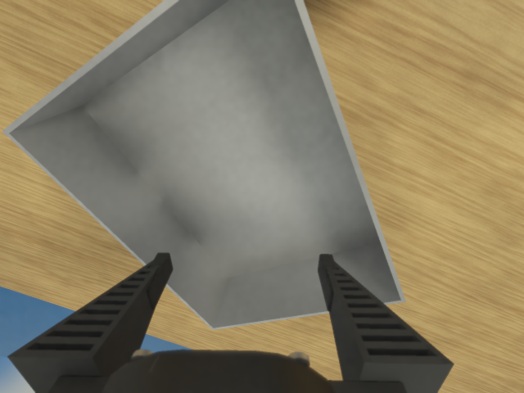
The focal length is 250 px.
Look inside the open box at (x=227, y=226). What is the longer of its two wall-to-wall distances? ~0.184m
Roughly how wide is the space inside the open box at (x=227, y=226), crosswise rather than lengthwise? ~0.144m
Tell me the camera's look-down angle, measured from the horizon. ~54 degrees
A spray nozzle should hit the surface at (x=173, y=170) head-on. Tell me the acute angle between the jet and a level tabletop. ~90 degrees
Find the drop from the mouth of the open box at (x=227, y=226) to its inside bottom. ~0.050m
